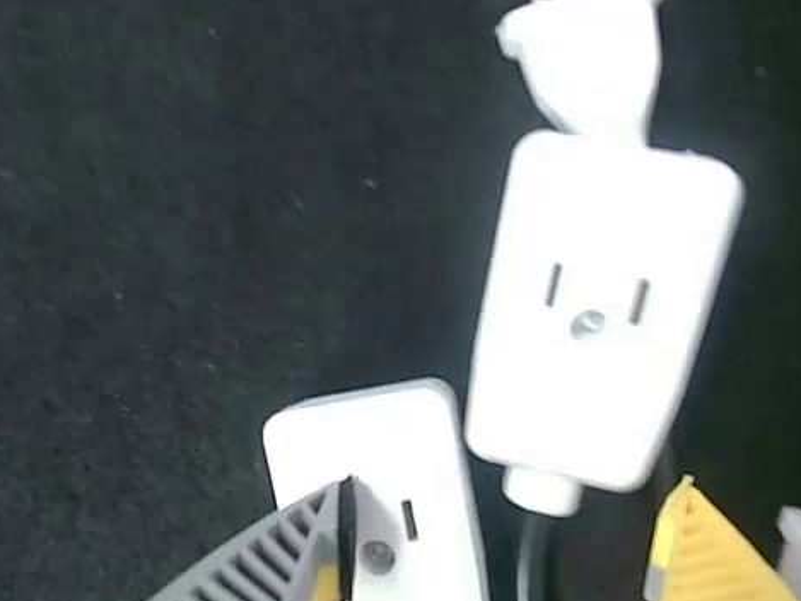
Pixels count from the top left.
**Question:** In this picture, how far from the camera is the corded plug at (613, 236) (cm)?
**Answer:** ~8.9 centimetres

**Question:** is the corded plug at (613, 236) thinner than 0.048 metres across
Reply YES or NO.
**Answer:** YES

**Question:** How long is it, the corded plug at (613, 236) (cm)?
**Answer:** ~4.9 centimetres

